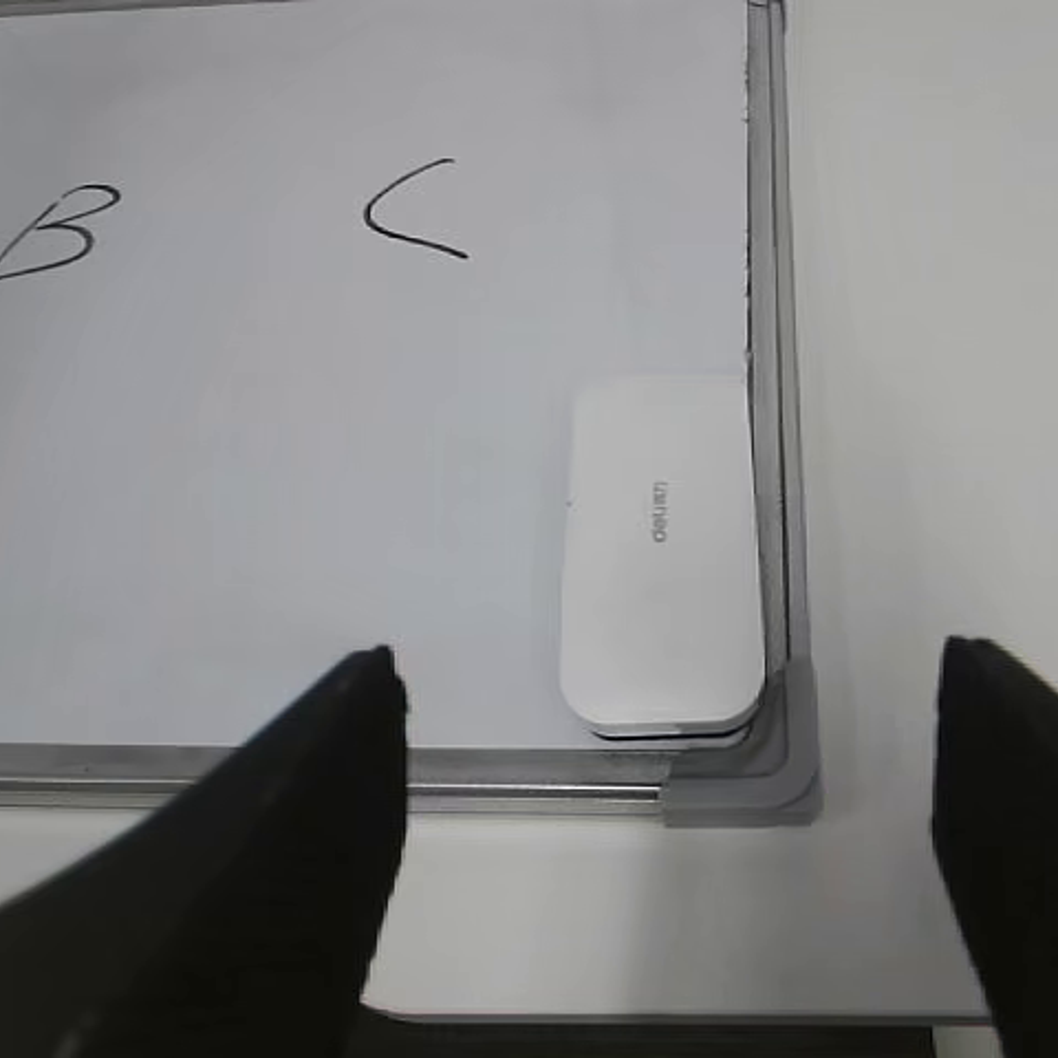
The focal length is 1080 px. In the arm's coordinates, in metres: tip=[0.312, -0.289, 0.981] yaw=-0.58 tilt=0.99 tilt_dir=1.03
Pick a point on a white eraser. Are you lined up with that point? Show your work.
White eraser: at (662, 605)
Where the gripper would land if lowered straight down: (691, 988)
Error right in the image ≈ -0.007 m
Error up in the image ≈ 0.107 m
Image right, in the arm's axes = (cos(yaw), sin(yaw)) = (cos(-0.58), sin(-0.58)) = (0.836, -0.548)
Image up, in the arm's axes = (-sin(yaw), cos(yaw)) = (0.548, 0.836)
Move = error right × image right + error up × image up = -0.007 × (0.836, -0.548) + 0.107 × (0.548, 0.836) = (0.053, 0.093) m
Goal = tip + move = (0.312, -0.289) + (0.053, 0.093) = (0.365, -0.196) m
Length of the move = √(0.053² + 0.093²) = 0.107 m
Lined up (within 0.02 m)? 0.107 ≥ 0.02, so no
